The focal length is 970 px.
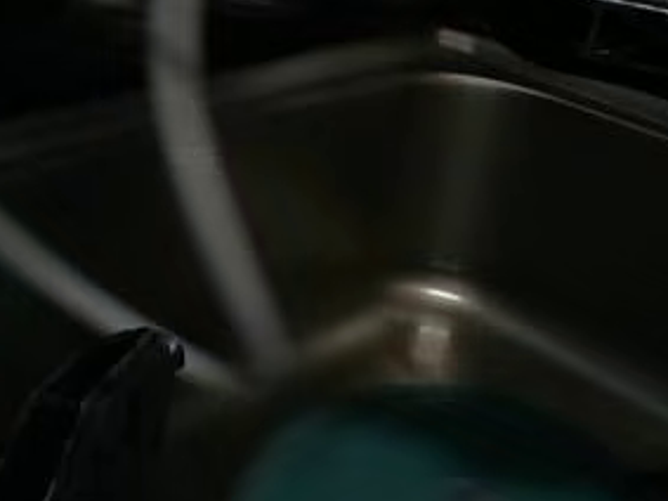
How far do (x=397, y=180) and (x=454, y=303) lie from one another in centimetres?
10.5

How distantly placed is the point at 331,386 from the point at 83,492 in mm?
535

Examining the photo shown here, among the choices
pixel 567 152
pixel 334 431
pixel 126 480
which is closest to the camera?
pixel 126 480

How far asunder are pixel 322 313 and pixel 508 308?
0.14m

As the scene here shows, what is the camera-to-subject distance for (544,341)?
0.65 meters

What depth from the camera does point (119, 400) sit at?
0.09 meters

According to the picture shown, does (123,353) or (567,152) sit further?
(567,152)

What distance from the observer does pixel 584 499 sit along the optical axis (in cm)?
47.2

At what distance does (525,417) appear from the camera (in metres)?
0.52

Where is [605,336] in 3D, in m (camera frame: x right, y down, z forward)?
(0.181, 0.057, 0.638)

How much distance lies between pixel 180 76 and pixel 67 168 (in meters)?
0.10

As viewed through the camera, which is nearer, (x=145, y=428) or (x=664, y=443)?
(x=145, y=428)

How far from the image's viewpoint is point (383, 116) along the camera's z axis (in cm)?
59.7

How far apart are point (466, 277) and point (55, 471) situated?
60.9 centimetres

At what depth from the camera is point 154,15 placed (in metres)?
0.38

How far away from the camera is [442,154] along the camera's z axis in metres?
0.64

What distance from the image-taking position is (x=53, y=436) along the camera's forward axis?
8.2cm

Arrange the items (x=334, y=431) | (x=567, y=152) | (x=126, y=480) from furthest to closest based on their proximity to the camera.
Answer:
(x=567, y=152) > (x=334, y=431) > (x=126, y=480)

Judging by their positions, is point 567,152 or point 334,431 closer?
point 334,431

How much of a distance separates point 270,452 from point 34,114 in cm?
19.9

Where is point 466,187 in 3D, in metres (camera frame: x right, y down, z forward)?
(0.089, -0.043, 0.647)

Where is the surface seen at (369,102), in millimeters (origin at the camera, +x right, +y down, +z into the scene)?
(21, -90, 583)

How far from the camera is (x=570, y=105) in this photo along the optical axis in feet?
2.01
